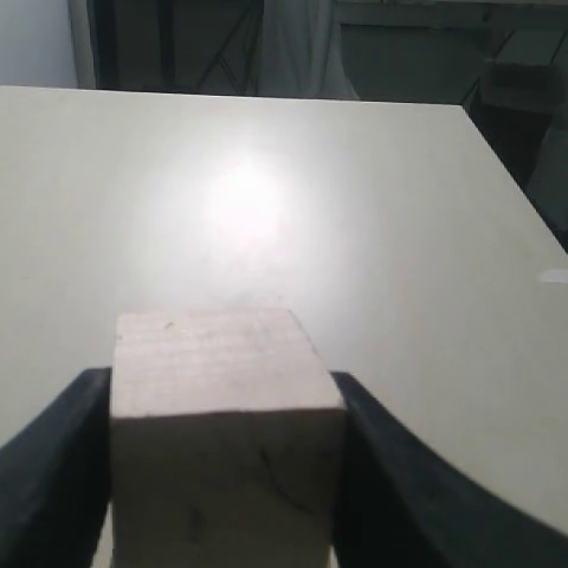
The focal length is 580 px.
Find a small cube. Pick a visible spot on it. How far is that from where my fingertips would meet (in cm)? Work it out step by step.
Where the fingertips would meet: at (224, 413), depth: about 12.0 cm
Small cube: at (226, 414), depth: about 9.6 cm
Ahead = object depth - fingertip depth = 9.6 - 12.0 = -2.4 cm
Right of the fingertips: about 0.0 cm
Down from the fingertips: about -0.6 cm
Total distance = sqrt(ahead^2 + right^2 + down^2) = sqrt((-2.4)^2 + 0.0^2 + (-0.6)^2) = 2.5 cm
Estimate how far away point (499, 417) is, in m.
0.40
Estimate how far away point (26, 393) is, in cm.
39.8
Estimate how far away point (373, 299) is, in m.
0.49
